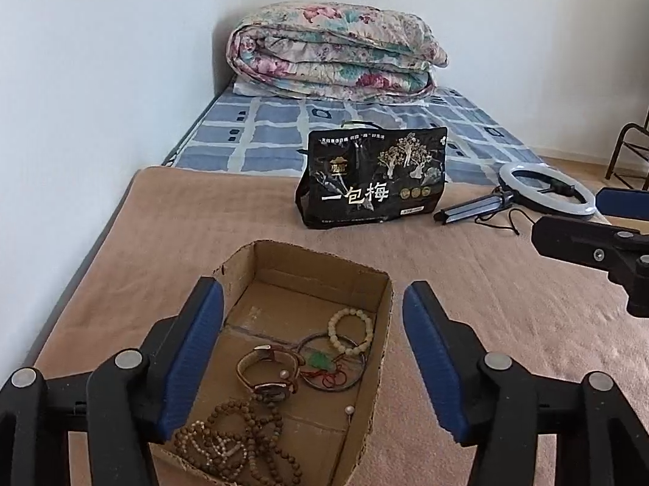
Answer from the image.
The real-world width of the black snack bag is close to 157 millimetres.
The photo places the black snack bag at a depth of 569 millimetres.
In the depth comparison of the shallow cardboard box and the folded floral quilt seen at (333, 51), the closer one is the shallow cardboard box.
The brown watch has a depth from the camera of 335 millimetres.
